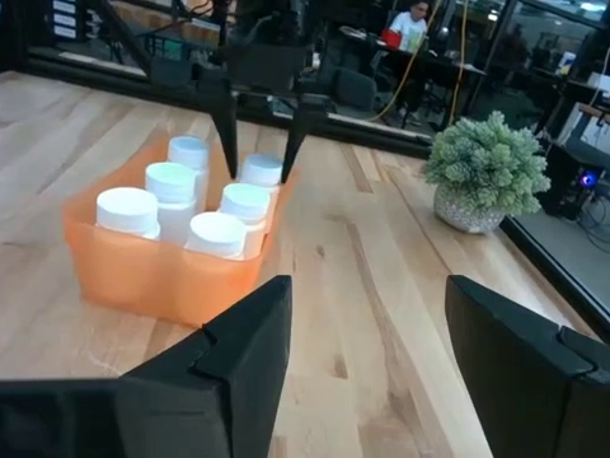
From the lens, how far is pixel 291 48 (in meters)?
0.330

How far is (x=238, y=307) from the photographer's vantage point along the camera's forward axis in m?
0.087

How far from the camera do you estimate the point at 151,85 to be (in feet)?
2.231

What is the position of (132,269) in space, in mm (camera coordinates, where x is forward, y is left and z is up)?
(263, 105, -25)

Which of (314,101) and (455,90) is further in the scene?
(455,90)

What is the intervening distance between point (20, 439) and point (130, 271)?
0.792 feet

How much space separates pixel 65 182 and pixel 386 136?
541mm

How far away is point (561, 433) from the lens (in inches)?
2.27

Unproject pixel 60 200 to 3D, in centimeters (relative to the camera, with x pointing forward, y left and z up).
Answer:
(39.2, 22.1, 2.6)

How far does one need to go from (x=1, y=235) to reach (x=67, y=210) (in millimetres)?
106

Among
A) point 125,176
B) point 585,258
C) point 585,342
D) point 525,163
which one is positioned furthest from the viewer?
point 585,258

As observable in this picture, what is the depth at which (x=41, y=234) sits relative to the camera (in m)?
0.344

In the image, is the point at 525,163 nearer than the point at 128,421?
No

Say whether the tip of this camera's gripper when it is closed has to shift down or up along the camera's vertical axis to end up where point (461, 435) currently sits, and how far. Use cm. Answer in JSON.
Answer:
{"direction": "down", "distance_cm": 11.6}

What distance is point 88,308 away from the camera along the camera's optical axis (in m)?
0.288

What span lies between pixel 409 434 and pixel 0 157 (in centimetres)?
45.5

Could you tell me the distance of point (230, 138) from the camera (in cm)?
37.8

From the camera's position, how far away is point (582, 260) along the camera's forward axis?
2.400 m

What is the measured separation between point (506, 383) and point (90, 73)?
0.757 m

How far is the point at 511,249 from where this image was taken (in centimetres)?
50.8

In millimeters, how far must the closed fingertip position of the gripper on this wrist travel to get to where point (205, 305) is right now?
188

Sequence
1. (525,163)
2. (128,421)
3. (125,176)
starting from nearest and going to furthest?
(128,421) → (125,176) → (525,163)

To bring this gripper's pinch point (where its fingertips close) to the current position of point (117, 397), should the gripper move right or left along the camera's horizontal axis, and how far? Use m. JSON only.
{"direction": "left", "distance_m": 0.036}

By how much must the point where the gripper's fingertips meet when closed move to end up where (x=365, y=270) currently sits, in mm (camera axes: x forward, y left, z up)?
(293, -40, -22)

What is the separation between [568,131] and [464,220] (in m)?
3.305

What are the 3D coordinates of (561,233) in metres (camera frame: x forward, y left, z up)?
(2.670, -1.749, -0.030)

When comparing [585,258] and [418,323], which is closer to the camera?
[418,323]
